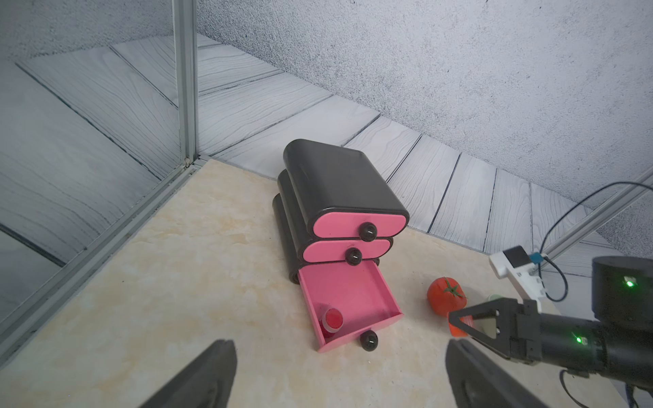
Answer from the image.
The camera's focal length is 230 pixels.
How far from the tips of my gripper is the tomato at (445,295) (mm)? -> 448 millimeters.
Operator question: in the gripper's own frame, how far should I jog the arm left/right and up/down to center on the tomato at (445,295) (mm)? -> Right: 230 millimeters, down: 261 millimeters.
